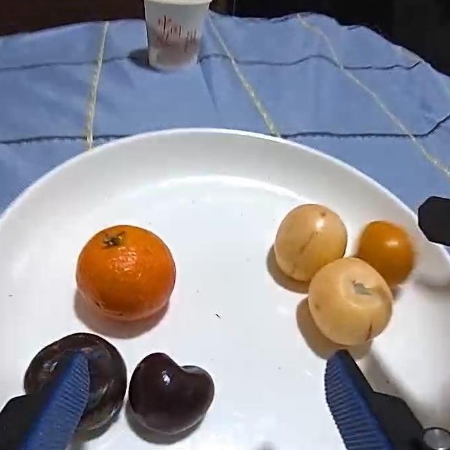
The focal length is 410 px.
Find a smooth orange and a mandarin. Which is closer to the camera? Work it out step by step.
Smooth orange: at (386, 251), depth ≈ 20.3 cm
Mandarin: at (126, 272), depth ≈ 17.3 cm
Depths: 17.3 < 20.3
Answer: mandarin
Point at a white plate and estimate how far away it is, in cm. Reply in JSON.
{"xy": [212, 159], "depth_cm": 26.1}
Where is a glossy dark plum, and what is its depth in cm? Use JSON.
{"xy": [170, 392], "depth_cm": 15.1}
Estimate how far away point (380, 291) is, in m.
0.184
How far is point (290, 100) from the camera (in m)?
0.391
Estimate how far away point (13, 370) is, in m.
0.158
